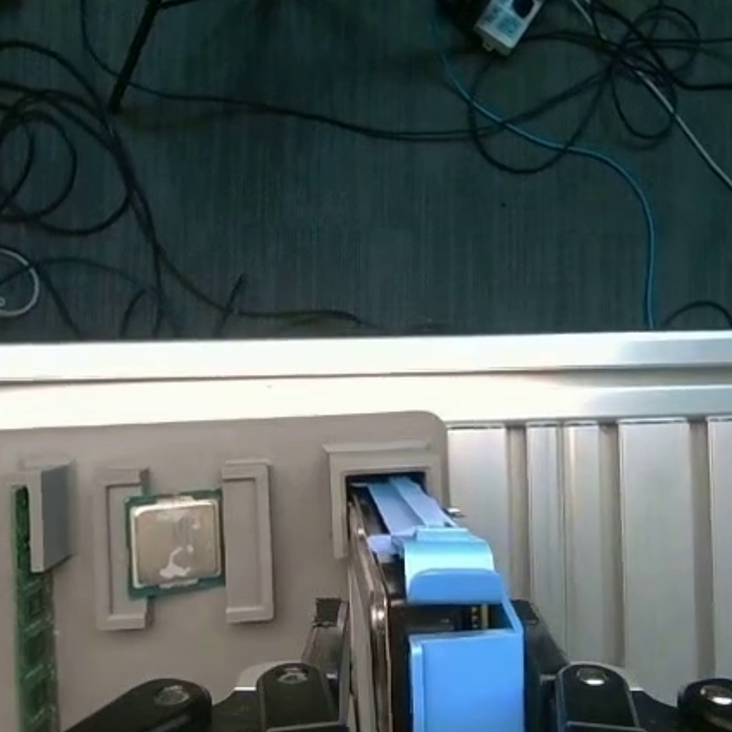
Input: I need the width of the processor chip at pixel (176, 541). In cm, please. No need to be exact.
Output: 3 cm
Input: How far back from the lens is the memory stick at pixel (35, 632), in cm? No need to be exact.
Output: 25 cm
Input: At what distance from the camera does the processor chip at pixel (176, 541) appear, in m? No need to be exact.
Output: 0.26 m
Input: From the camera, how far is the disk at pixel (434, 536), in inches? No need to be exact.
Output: 6 in
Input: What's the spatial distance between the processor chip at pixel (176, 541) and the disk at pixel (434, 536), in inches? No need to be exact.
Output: 6 in
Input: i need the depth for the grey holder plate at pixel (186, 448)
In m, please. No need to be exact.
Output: 0.27 m
